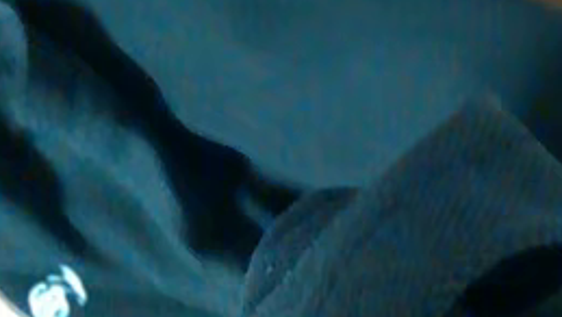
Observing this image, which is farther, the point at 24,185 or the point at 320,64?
the point at 24,185

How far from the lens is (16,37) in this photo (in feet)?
0.616

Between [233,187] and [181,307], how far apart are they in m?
0.041

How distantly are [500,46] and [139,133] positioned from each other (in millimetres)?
93

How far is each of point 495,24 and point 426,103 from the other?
2.5cm

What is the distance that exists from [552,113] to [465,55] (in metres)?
0.025

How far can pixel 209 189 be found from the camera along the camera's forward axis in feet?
0.621

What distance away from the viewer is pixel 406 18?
167 millimetres

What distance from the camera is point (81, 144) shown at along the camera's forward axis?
19.1 cm

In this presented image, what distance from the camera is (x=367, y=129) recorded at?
0.174m

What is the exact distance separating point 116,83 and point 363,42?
67mm

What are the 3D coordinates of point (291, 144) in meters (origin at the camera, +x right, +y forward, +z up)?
(0.003, 0.181, 0.004)

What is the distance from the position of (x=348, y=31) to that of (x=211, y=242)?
0.213ft

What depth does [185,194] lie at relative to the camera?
18.6 centimetres

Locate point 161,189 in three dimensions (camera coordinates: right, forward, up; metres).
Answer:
(-0.030, 0.185, -0.008)

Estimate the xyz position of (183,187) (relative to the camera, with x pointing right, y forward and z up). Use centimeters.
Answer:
(-2.5, 18.6, -0.8)

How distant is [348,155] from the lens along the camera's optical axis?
0.582 ft

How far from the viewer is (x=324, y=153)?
0.588 feet

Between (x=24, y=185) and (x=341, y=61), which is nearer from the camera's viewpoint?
(x=341, y=61)

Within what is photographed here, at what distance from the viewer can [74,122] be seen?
189 mm
